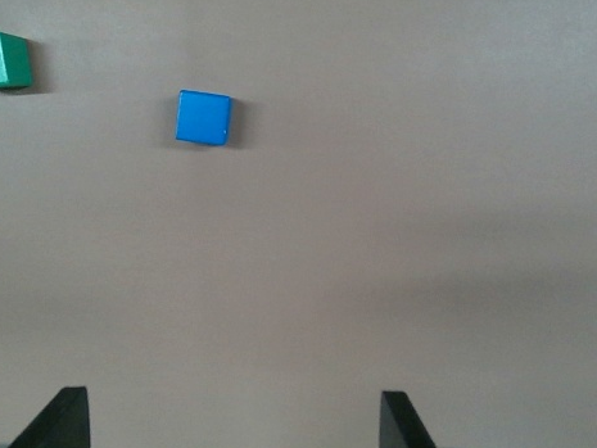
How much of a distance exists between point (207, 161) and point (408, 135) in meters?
0.219

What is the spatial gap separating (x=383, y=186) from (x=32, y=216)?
1.288ft

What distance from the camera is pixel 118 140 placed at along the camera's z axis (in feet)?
1.740

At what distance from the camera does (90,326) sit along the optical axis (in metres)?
0.568

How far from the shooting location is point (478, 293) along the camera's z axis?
572mm

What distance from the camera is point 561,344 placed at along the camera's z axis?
587 mm

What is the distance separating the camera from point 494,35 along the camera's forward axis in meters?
0.522

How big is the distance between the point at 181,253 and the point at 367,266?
0.210 metres

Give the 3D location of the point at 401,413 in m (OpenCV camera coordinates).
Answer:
(0.027, 0.050, 0.132)

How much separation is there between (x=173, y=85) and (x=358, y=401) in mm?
418

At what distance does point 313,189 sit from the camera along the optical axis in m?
0.546

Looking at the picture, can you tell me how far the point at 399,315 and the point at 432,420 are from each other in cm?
13.8

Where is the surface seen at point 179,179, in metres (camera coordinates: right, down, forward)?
(-0.131, -0.049, 0.540)

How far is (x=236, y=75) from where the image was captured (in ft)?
1.710

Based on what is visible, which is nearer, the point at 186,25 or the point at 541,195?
the point at 186,25

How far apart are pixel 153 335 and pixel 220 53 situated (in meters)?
0.326

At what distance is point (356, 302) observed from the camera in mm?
571

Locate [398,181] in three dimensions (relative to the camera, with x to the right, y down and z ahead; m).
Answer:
(0.108, -0.046, 0.548)

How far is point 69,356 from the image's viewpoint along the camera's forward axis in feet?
1.883

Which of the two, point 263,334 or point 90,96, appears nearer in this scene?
point 90,96

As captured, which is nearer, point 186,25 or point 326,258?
point 186,25
